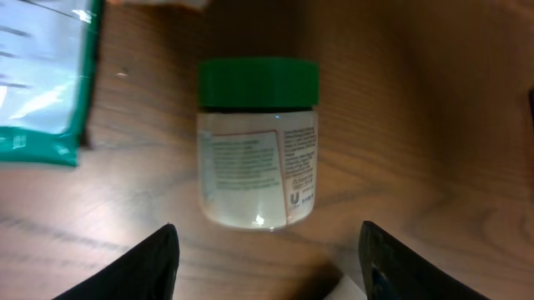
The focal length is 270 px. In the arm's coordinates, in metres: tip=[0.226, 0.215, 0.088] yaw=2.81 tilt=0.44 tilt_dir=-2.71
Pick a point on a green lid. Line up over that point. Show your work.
Green lid: at (262, 82)
Spot straight below the gripper: (241, 214)
Offset right in the picture ≈ 0.008 m
Offset up in the picture ≈ 0.060 m
Picture right, in the arm's axes = (cos(yaw), sin(yaw)) = (cos(2.81), sin(2.81)) = (-0.946, 0.326)
Picture up, in the arm's axes = (-sin(yaw), cos(yaw)) = (-0.326, -0.946)
Move = offset right × picture right + offset up × picture up = 0.008 × (-0.946, 0.326) + 0.060 × (-0.326, -0.946) = (-0.027, -0.054) m
Goal = tip + move = (0.226, 0.215) + (-0.027, -0.054) = (0.199, 0.161) m
Distance to move = √((-0.027)² + (-0.054)²) = 0.060 m
Already lined up (within 0.02 m)? 0.060 ≥ 0.02, so no
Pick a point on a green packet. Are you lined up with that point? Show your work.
Green packet: at (48, 28)
Spot straight below the gripper: (241, 214)
Offset right in the picture ≈ -0.086 m
Offset up in the picture ≈ 0.087 m
Picture right, in the arm's axes = (cos(yaw), sin(yaw)) = (cos(2.81), sin(2.81)) = (-0.946, 0.326)
Picture up, in the arm's axes = (-sin(yaw), cos(yaw)) = (-0.326, -0.946)
Move = offset right × picture right + offset up × picture up = -0.086 × (-0.946, 0.326) + 0.087 × (-0.326, -0.946) = (0.053, -0.110) m
Goal = tip + move = (0.226, 0.215) + (0.053, -0.110) = (0.279, 0.105) m
Distance to move = √(0.053² + (-0.110)²) = 0.122 m
Lined up (within 0.02 m)? 0.122 ≥ 0.02, so no
